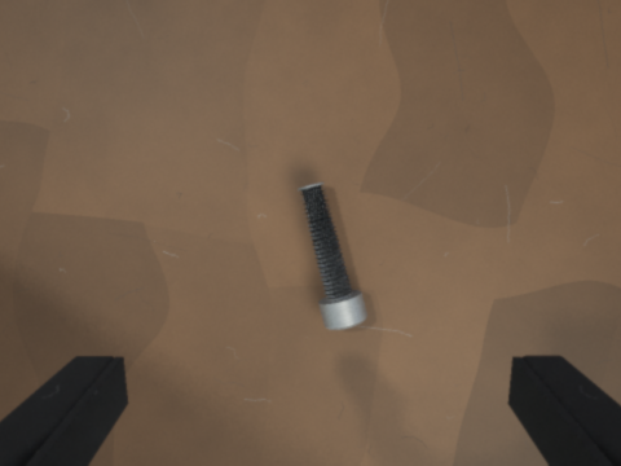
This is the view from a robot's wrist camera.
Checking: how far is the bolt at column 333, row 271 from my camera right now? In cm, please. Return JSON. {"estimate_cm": 20.4}
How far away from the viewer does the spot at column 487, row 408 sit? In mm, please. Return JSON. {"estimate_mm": 221}
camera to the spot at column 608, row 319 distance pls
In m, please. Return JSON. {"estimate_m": 0.216}
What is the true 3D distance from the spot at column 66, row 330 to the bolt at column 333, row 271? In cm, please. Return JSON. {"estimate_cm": 12.3}
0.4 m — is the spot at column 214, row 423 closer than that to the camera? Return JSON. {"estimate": true}
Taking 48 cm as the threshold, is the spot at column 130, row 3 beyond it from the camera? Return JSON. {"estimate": false}
